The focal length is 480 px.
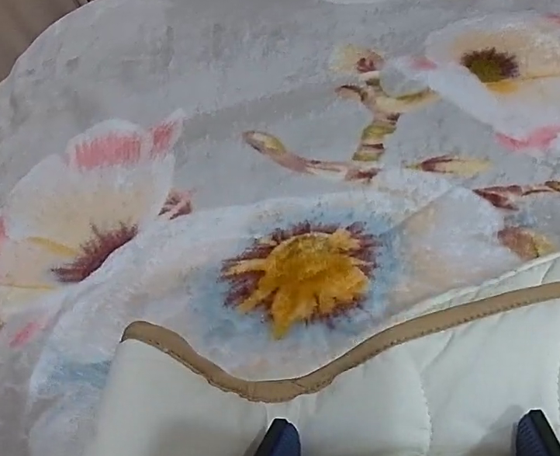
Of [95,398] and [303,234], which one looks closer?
[95,398]

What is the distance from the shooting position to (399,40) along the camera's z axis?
33.3cm

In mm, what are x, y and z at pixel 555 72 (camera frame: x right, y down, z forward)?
(167, -107, 258)

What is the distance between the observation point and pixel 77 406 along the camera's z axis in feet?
0.569

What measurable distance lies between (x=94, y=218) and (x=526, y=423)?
0.831 feet

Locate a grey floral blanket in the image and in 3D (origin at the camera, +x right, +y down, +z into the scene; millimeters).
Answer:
[291, 109], at (5, -76, 302)

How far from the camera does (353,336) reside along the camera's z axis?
6.63 inches

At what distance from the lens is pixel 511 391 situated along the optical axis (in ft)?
0.378

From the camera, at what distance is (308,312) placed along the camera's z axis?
18.2cm

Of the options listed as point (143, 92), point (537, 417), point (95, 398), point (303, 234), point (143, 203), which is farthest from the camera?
point (143, 92)

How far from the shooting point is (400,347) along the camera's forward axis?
0.134 meters

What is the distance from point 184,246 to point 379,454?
148 mm

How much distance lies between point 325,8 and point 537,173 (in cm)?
27.2

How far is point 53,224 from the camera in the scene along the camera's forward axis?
281 mm

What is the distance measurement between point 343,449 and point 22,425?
0.142m

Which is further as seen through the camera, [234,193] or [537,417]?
[234,193]

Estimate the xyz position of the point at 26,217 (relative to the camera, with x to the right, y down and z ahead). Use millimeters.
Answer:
(-176, -14, 296)

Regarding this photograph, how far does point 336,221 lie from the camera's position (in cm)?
22.2
